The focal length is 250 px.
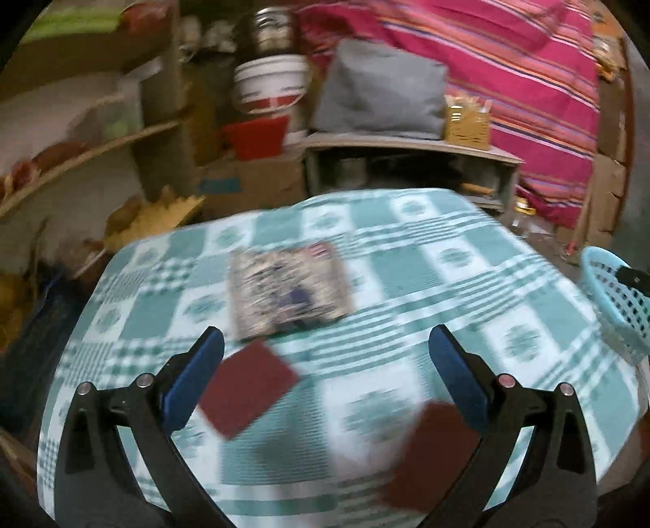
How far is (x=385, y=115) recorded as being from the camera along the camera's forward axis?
28.89 inches

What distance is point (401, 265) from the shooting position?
0.299 meters

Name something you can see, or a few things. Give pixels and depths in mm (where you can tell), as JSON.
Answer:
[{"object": "dark red square", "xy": [248, 392], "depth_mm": 167}, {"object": "light blue basket", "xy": [614, 301]}, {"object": "table", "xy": [508, 284], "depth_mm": 247}, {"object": "flat printed wrapper", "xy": [289, 293], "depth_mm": 230}]

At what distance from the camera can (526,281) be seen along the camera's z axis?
24.5 centimetres

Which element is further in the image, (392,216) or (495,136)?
(495,136)

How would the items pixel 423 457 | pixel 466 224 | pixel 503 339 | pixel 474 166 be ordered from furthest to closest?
pixel 474 166 > pixel 466 224 > pixel 503 339 > pixel 423 457

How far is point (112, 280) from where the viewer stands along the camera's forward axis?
1.002ft

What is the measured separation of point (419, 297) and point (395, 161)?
89.7 cm

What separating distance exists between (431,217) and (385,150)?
56.8 cm

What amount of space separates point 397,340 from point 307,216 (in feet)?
0.859

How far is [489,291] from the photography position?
243 millimetres

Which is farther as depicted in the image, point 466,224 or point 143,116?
point 143,116

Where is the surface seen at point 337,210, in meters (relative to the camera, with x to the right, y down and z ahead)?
(0.021, -0.080, 0.419)

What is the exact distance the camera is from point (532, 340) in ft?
0.582

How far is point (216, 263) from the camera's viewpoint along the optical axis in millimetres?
327

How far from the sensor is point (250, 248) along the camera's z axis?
353 millimetres

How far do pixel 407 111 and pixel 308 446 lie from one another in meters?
0.880

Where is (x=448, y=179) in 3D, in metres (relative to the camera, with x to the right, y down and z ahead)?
(0.436, -0.280, 0.781)
